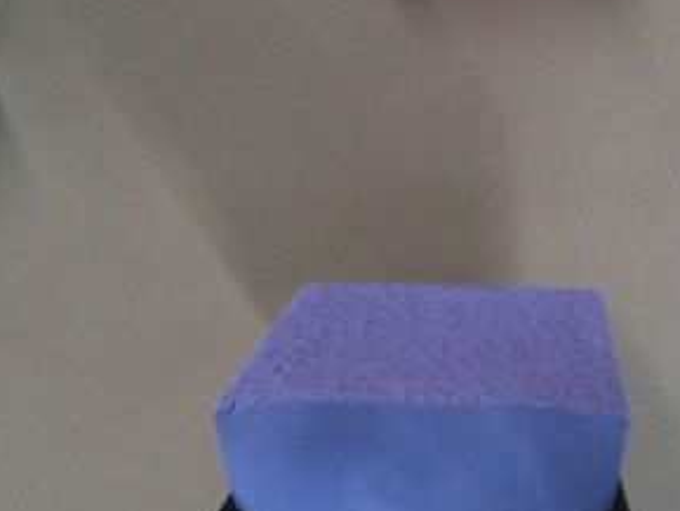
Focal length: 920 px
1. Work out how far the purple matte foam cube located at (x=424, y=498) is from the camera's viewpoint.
approximately 13.5 centimeters
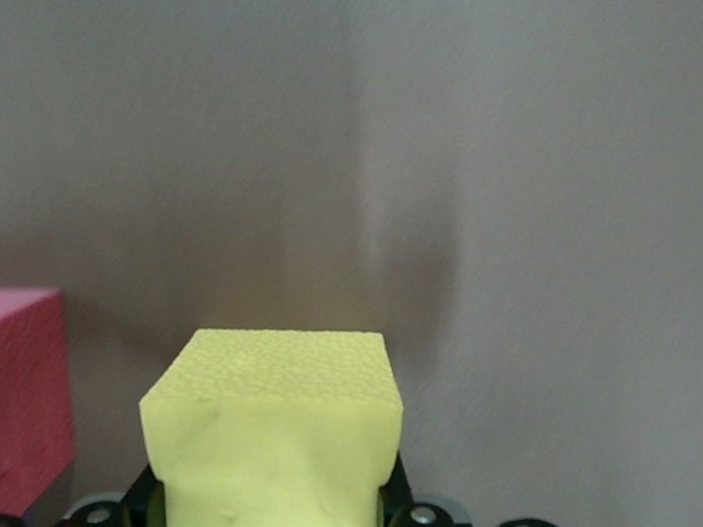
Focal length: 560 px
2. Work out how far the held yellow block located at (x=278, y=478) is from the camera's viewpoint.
approximately 12.2 centimeters
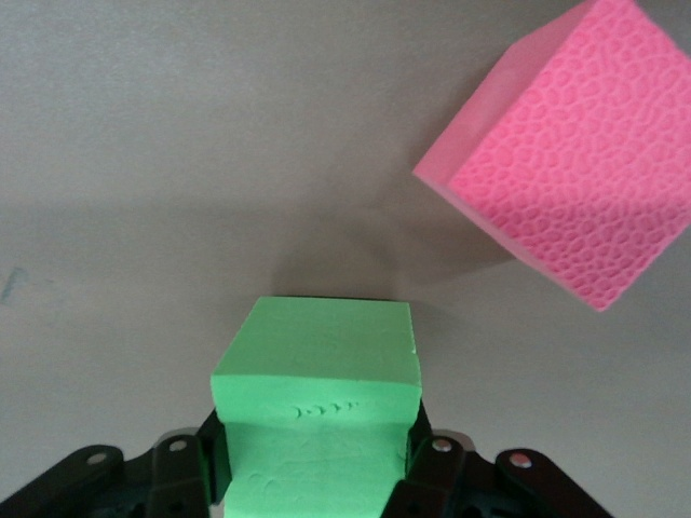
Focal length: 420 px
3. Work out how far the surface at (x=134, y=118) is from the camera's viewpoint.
approximately 16.0 centimeters
